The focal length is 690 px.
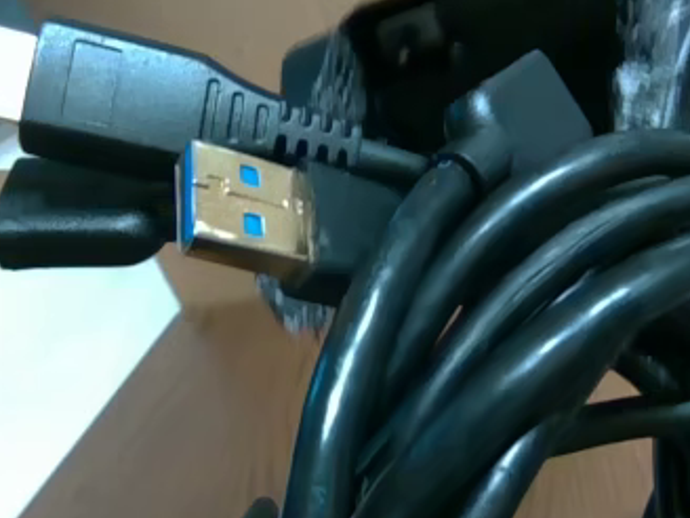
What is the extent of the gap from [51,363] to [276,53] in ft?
1.642

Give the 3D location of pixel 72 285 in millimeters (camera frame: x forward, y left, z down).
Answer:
(964, 382, 38)

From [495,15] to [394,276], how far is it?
0.105 metres

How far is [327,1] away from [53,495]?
0.685 meters

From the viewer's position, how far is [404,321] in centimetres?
7.7

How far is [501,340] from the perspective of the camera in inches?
3.01

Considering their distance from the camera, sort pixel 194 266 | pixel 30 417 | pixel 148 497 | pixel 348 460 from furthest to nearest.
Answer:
pixel 194 266 → pixel 30 417 → pixel 148 497 → pixel 348 460

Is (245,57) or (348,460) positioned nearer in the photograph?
(348,460)

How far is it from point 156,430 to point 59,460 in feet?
0.454

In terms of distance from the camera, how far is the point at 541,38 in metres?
0.157

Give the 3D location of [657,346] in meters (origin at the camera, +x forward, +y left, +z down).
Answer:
(0.096, -0.045, 0.013)

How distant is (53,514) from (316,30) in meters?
0.661

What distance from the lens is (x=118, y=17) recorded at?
932 mm

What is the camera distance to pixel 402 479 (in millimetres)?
68

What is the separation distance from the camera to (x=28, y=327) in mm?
883

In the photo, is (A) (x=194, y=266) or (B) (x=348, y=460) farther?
(A) (x=194, y=266)

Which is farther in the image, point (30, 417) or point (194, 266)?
point (194, 266)

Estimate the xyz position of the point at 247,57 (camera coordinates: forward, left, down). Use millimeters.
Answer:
(911, 127, -261)

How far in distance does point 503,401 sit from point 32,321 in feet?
3.027

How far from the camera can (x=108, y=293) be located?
1024 millimetres

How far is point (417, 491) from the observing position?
0.222 ft

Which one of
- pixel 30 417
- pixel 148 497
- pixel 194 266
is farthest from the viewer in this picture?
pixel 194 266

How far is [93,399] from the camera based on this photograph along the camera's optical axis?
0.954m
